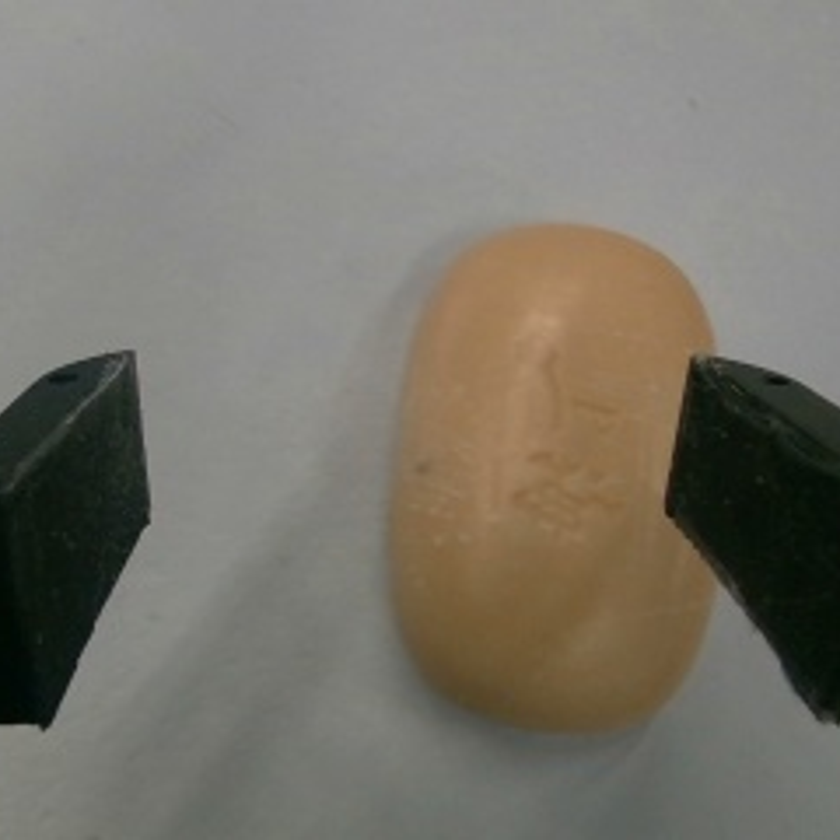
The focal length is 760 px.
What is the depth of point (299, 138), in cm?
17.9
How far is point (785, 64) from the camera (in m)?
0.178
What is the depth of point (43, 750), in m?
0.147
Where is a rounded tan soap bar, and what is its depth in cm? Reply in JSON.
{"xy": [547, 568], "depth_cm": 12.6}
